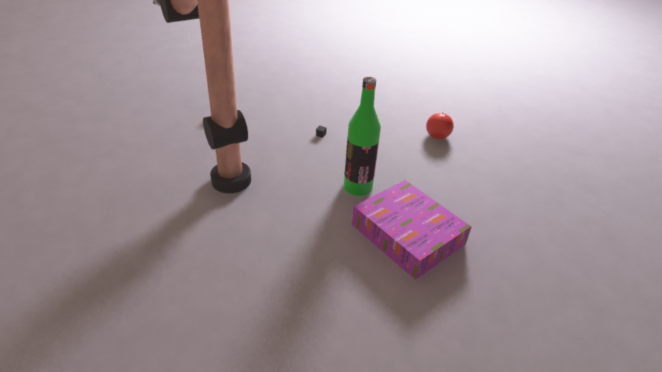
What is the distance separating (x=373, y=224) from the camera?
3.297 feet

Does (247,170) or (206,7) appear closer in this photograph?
(206,7)

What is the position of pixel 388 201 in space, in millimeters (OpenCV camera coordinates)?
(134, 35, 1059)

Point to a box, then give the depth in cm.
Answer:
(410, 227), 99.5 cm

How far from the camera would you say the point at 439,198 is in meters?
1.167

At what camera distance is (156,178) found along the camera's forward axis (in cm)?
117.8

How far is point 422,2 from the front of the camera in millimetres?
2376

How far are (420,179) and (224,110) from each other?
537 millimetres

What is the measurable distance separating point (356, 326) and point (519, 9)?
6.898 ft

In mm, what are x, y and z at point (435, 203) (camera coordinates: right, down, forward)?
(241, 40, 1061)

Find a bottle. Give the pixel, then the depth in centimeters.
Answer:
(363, 143), 106.0 centimeters

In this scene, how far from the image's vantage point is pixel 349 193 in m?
1.166

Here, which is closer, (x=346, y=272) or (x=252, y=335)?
(x=252, y=335)

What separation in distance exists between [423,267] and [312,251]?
241mm

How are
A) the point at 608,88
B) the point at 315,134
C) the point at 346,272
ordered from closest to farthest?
the point at 346,272
the point at 315,134
the point at 608,88

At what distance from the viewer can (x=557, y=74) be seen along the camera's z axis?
5.832 feet

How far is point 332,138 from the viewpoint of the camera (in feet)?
4.456

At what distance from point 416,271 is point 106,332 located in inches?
23.64

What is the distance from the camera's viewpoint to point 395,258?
3.238 ft
